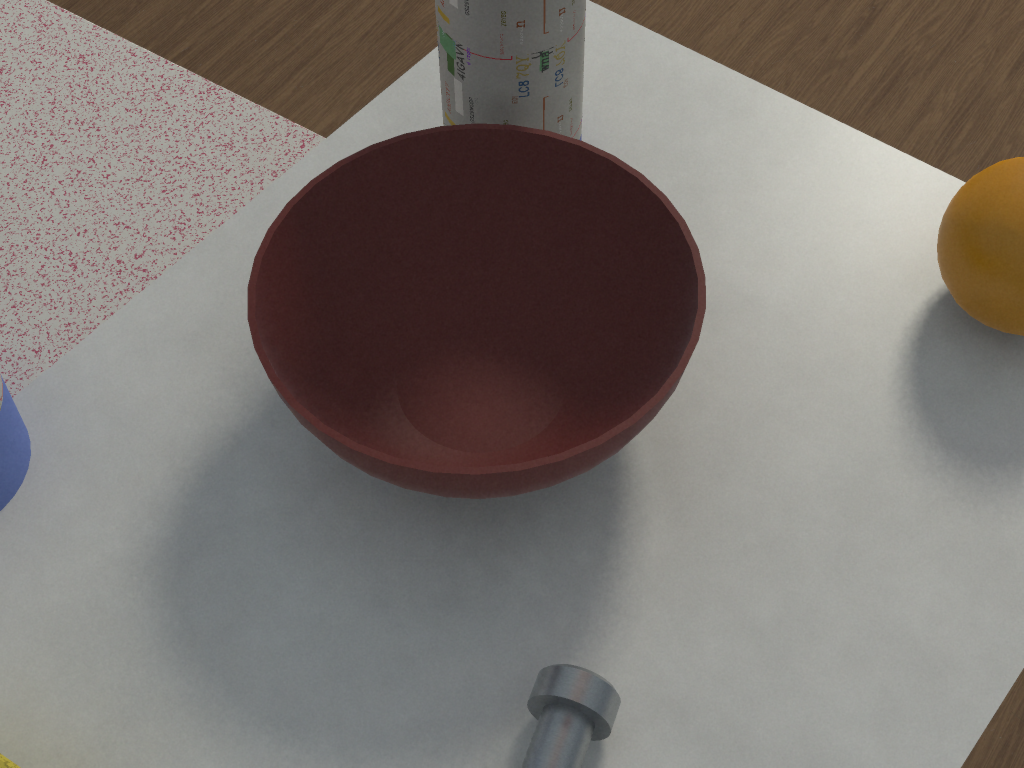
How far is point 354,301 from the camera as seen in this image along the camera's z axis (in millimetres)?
633

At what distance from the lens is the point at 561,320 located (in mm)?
641

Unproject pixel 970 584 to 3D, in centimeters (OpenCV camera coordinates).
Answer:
(17.5, 7.7, 57.0)

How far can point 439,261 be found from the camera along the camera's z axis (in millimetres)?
650

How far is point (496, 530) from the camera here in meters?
0.59

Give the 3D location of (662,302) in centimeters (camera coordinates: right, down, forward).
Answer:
(6.1, -3.3, 60.6)

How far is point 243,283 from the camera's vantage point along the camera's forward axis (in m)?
0.67

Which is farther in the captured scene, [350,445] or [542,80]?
[542,80]

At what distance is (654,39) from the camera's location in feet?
2.49

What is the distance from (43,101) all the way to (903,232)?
0.42 metres

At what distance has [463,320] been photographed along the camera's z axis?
0.65m

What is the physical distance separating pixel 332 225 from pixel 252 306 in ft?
0.23

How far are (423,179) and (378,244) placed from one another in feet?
0.11

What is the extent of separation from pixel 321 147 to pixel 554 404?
0.627 ft

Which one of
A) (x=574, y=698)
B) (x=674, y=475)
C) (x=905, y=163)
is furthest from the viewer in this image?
(x=905, y=163)

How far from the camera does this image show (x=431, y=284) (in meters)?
0.65

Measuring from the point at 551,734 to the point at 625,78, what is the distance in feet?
1.19

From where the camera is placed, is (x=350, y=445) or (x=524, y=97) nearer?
(x=350, y=445)

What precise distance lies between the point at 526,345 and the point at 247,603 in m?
0.16

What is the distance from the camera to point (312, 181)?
1.994ft

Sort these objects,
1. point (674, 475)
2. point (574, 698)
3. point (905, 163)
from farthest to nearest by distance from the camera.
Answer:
point (905, 163)
point (674, 475)
point (574, 698)

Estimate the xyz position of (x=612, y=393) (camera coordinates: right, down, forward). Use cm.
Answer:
(4.1, 0.4, 61.0)
